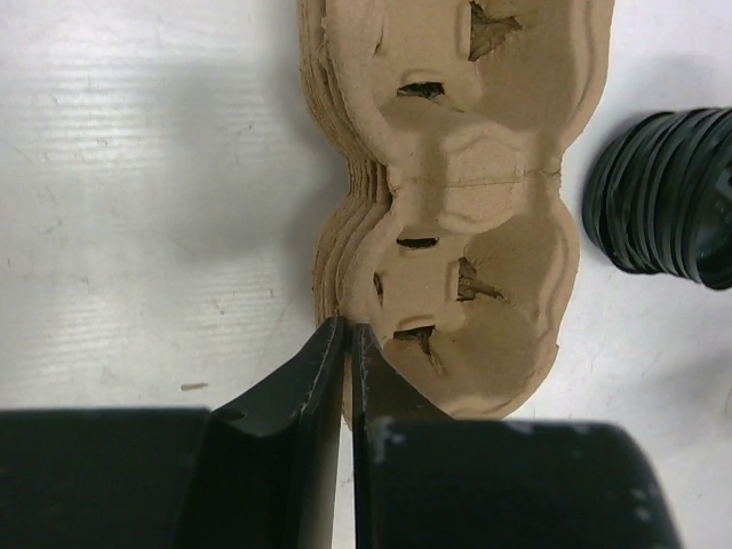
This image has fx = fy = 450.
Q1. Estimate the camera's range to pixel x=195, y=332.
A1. Around 8.3 in.

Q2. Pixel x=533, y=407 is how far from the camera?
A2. Roughly 12.1 in.

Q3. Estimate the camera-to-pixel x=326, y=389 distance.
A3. 3.5 in from the camera.

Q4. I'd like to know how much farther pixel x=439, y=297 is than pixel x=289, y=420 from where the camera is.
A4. The gap is 5.1 in.

